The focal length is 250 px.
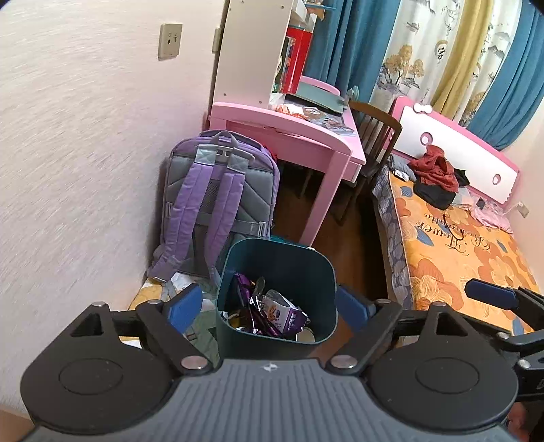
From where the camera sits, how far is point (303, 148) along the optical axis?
0.810 meters

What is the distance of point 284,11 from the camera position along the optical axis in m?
0.539

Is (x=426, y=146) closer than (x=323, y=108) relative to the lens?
No

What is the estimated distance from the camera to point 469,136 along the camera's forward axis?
1.448 m

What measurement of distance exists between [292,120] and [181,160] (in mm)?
367

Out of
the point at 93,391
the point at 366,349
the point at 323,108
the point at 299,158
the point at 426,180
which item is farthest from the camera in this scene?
the point at 426,180

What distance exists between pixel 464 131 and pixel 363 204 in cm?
107.1

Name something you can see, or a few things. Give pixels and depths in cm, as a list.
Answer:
- purple backpack [210,201]: 62.3 cm
- orange floral cover [469,258]: 108.7 cm
- pink desk [289,136]: 79.8 cm
- wooden chair [374,142]: 161.7 cm
- dark teal trash bin [306,258]: 55.0 cm

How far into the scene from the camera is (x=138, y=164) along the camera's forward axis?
0.517 meters

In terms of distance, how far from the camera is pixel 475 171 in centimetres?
154.5

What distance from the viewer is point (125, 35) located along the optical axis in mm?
295

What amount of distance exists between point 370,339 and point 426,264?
1.138 metres

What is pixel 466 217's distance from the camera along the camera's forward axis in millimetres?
1426

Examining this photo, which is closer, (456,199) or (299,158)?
(299,158)

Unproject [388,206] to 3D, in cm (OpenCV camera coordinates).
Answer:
(70.6, -11.6, 138.1)

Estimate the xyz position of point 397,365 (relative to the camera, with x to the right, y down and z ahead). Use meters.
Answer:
(0.034, 0.037, 0.054)

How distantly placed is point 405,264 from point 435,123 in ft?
4.000

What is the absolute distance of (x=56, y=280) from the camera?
1.076ft
